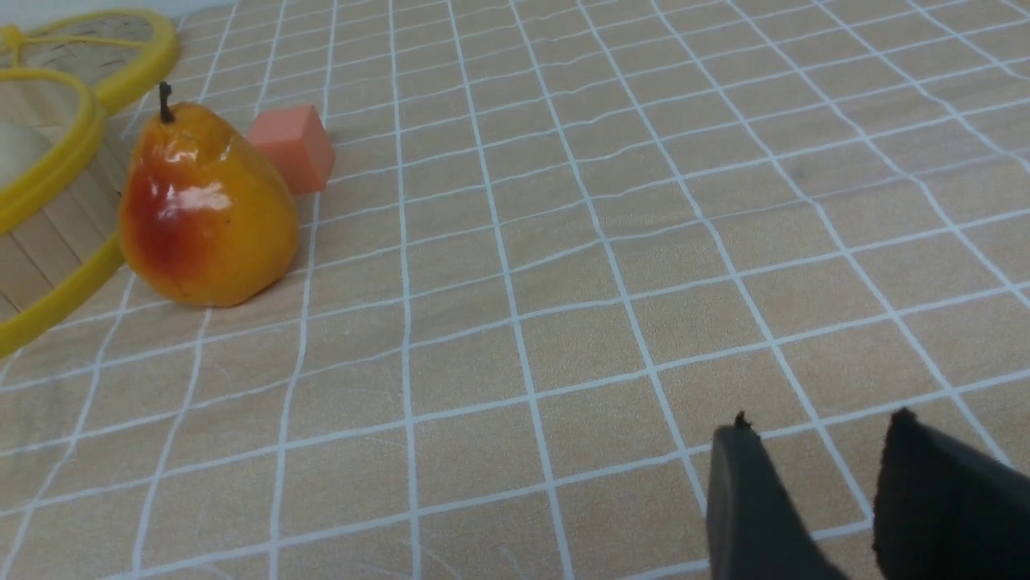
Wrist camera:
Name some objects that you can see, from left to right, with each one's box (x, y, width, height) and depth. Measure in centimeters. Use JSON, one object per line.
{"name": "yellow rimmed basket", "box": [0, 68, 128, 290], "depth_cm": 36.1}
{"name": "pink block", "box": [247, 105, 89, 89], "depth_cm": 38.8}

